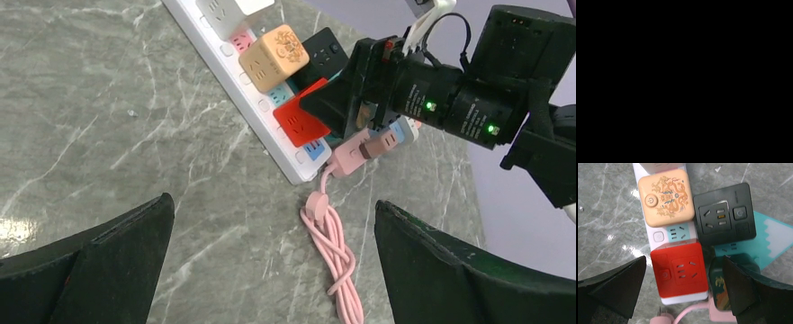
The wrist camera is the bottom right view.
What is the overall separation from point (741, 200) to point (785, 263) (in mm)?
176

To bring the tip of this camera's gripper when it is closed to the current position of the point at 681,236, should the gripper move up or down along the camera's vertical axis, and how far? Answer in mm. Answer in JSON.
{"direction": "up", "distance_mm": 28}

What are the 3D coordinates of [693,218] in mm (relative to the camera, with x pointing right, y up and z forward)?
(6, 28, 149)

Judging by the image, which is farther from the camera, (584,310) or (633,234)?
(633,234)

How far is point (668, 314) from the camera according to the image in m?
0.25

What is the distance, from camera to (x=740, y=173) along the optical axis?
0.723ft

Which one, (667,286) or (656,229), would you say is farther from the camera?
(656,229)

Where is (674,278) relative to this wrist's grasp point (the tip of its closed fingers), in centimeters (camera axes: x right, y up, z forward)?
(-1.0, -2.2, 0.2)

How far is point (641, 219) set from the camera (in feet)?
0.77

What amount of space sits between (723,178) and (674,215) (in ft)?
0.44

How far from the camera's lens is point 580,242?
0.806 feet

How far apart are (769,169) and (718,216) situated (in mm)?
161

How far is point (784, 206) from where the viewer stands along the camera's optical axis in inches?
8.78

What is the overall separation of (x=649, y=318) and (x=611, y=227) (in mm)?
188

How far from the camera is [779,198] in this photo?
0.728 ft

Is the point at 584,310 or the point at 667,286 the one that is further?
the point at 667,286

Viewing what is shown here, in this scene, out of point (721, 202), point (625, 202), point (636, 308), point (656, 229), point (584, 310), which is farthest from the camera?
point (636, 308)

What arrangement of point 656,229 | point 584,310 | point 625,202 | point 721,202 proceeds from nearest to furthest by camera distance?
point 584,310 < point 721,202 < point 656,229 < point 625,202

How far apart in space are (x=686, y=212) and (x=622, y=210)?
0.494 ft

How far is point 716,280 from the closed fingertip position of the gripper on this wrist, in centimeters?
4.5

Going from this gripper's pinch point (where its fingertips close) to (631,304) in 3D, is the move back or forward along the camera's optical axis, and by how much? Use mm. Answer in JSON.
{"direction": "back", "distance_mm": 37}

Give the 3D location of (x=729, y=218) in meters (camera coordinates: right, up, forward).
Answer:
(0.043, 0.025, 0.138)

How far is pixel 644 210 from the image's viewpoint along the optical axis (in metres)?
0.15

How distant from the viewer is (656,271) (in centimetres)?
15.2

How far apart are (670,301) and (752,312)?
16.6 centimetres

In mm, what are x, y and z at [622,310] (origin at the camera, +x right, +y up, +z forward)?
(-49, -50, 97)

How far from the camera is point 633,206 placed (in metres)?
0.23
